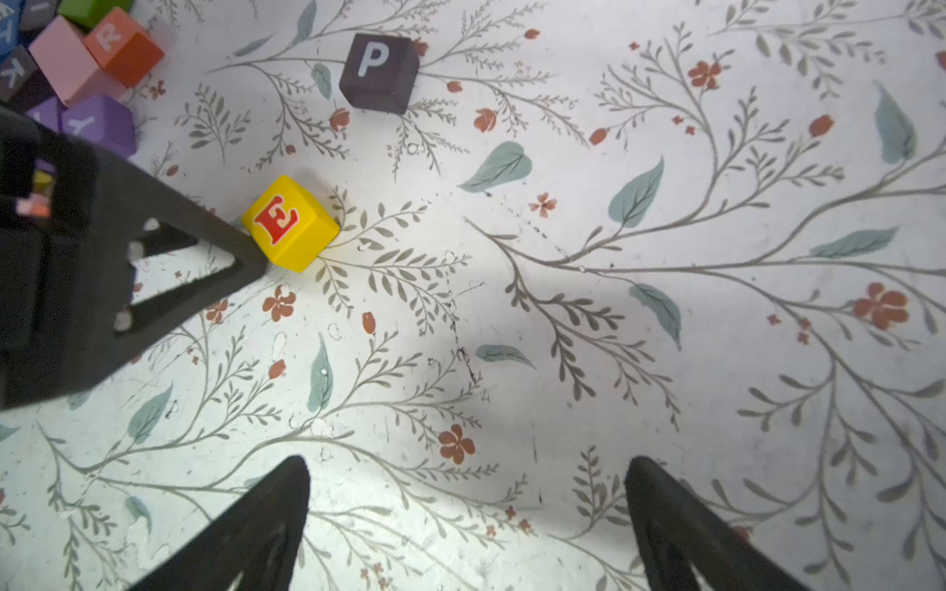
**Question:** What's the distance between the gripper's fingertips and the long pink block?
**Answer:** about 0.297m

